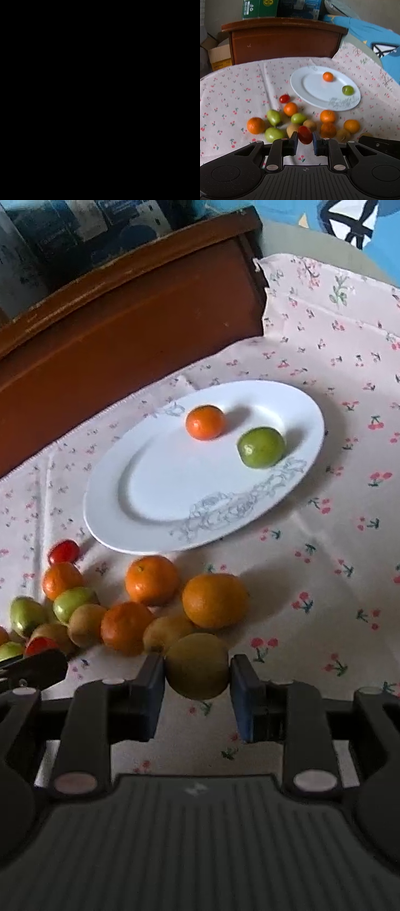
**Question:** How far back from the lens is the cherry-print cloth at (229,92)?
**Answer:** 26.4 centimeters

**Question:** What's the camera depth reading for the point at (307,37)?
**Answer:** 40.0 centimeters

**Question:** Find the difference in distance from the camera, the point at (350,66) versus the point at (242,32).
**Answer:** 12.5 centimeters

**Question:** Given 20 centimeters, is the point at (286,30) nearer the camera than that? Answer yes or no.
**Answer:** No

**Question:** distance the cherry-print cloth at (229,92) and the point at (242,32)
**Answer:** 20.8 centimeters

**Question:** Is the point at (290,145) farther from the camera than the point at (274,123)? Answer yes or no.
**Answer:** No

**Question:** What's the z-distance of the point at (308,9) from the camera?
**Answer:** 47.3 centimeters

**Question:** dist the point at (286,30) to the point at (290,145)?
**Answer:** 38.5 centimeters

